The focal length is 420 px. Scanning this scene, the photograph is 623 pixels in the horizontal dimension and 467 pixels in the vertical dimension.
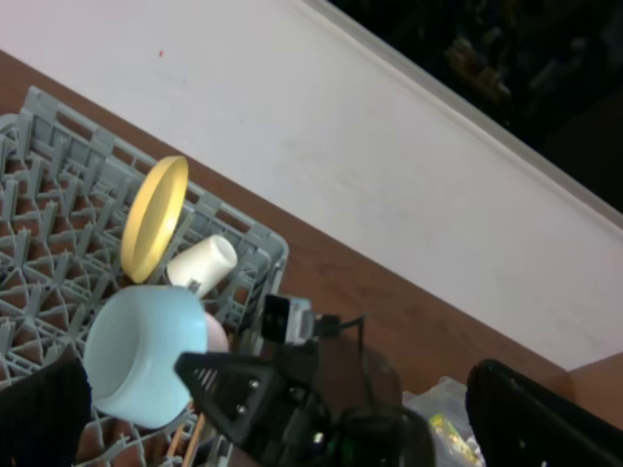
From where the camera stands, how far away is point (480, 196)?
0.837 meters

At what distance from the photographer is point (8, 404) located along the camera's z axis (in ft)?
0.214

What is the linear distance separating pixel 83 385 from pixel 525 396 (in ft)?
0.298

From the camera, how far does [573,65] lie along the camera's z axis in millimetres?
878

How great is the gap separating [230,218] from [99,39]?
0.388 metres

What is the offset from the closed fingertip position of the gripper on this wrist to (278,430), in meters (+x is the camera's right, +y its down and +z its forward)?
(-0.016, 0.116, 0.225)

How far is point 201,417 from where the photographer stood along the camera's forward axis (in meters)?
0.529

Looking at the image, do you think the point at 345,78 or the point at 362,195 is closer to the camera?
the point at 345,78

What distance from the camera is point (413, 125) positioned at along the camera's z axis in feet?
2.471

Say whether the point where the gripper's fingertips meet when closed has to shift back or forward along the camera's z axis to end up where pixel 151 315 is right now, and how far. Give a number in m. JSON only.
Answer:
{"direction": "forward", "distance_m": 0.221}

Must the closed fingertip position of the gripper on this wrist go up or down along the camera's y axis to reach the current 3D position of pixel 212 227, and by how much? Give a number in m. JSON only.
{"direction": "up", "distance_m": 0.044}

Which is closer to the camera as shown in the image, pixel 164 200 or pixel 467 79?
pixel 164 200

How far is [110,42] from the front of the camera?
0.701 meters

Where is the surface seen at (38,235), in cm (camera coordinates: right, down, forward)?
(-38.9, 0.3, 56.4)

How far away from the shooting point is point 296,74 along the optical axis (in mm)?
711

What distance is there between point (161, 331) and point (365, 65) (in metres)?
0.551

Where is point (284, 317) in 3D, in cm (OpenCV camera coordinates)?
(-2.4, 7.3, 36.5)

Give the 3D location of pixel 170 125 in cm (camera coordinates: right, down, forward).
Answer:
(-27.5, -21.1, 80.0)

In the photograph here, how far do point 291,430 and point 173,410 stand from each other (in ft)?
0.301

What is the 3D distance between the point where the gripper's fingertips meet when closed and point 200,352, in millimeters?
256

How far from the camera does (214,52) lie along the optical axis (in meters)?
0.698

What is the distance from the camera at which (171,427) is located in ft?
1.673

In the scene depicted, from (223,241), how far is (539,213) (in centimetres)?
61.7

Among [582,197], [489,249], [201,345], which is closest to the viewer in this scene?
[201,345]

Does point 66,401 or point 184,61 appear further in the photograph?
point 184,61

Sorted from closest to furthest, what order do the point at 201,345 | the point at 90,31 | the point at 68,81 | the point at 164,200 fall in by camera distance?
the point at 201,345 < the point at 164,200 < the point at 90,31 < the point at 68,81

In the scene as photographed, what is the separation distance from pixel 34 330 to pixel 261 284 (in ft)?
1.078
